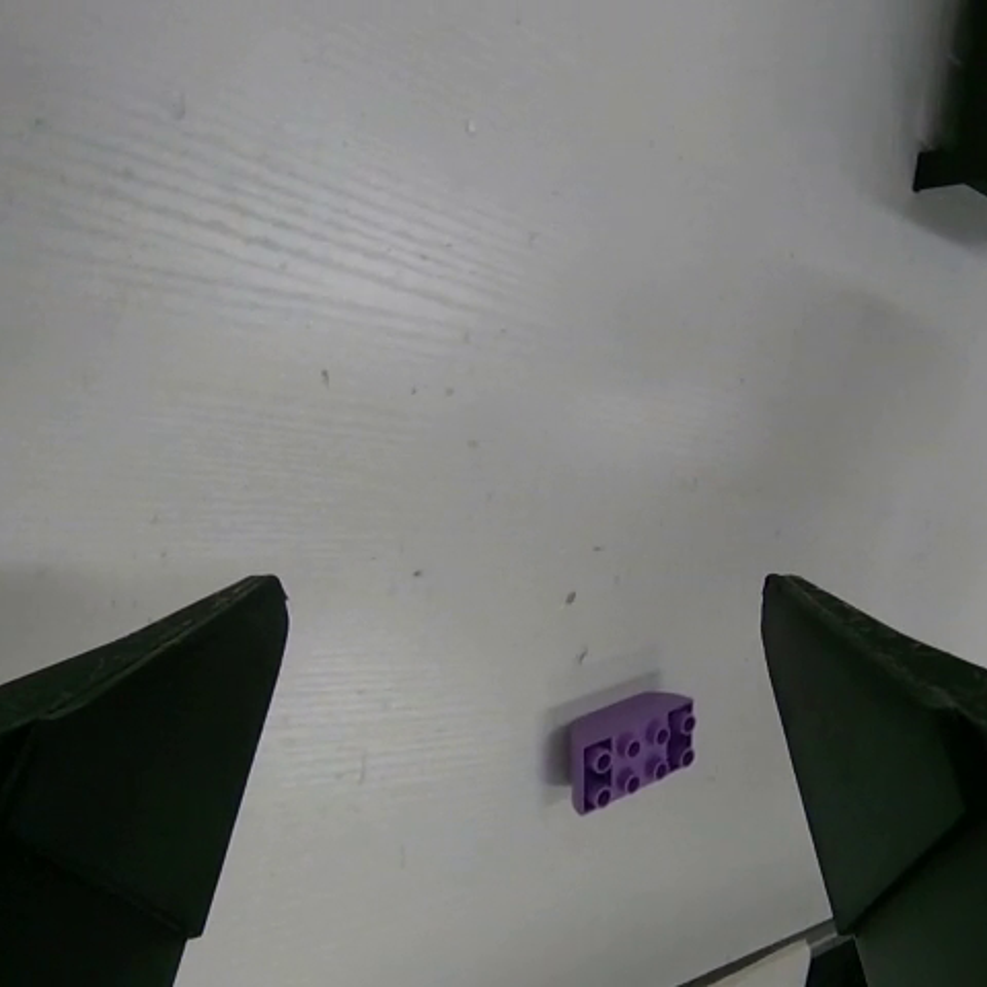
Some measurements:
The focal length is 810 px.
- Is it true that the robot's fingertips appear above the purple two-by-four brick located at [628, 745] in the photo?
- Yes.
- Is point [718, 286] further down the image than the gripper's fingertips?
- No.
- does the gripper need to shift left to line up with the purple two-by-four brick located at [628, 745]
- No
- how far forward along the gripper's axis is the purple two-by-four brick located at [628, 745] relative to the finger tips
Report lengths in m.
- Roughly 0.046 m ahead of the tips.
